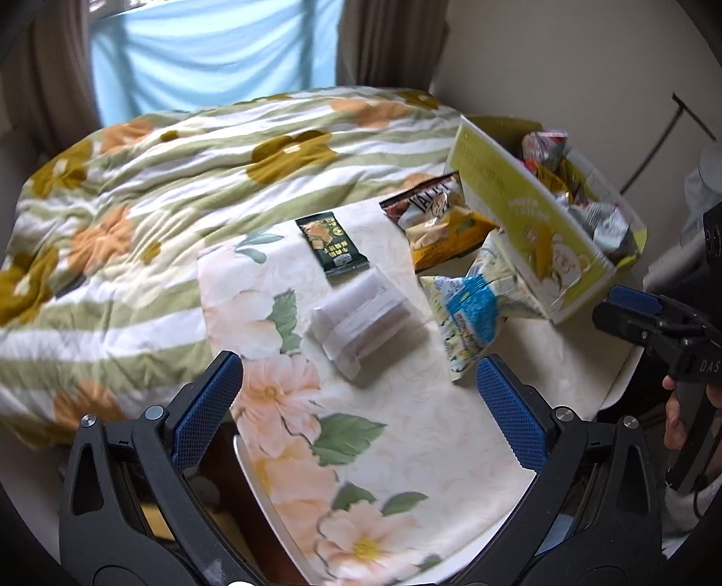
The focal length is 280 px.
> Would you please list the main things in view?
A bed with a quilt, a table with a floral cover, several snack packets, an open box, curtains, and gripper jaws.
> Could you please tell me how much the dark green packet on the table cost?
I'm sorry, but I can't tell its price from the photo.
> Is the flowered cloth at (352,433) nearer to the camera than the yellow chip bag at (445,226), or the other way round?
The flowered cloth
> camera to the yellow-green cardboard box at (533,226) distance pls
295 millimetres
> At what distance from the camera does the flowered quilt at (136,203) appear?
591 millimetres
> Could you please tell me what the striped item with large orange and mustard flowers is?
It is a quilt spread over a bed.
